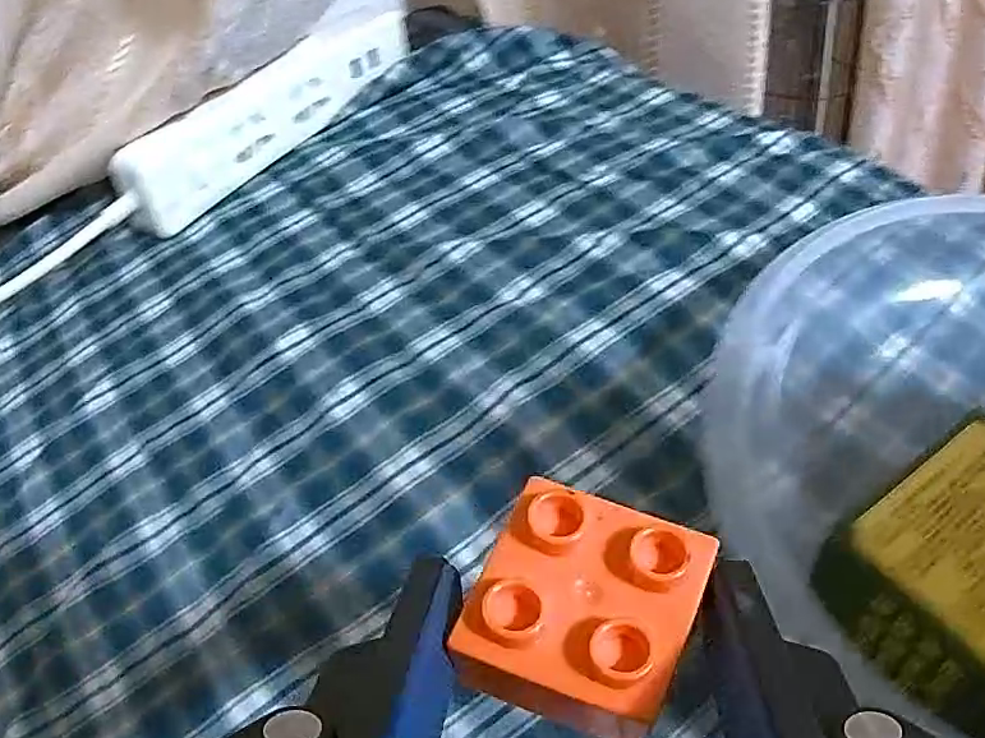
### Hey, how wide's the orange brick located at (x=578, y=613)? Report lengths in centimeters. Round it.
About 3 cm

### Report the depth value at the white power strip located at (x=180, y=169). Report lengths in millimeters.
About 332 mm

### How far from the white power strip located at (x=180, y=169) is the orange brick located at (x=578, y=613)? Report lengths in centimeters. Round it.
About 32 cm

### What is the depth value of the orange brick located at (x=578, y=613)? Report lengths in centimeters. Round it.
About 11 cm

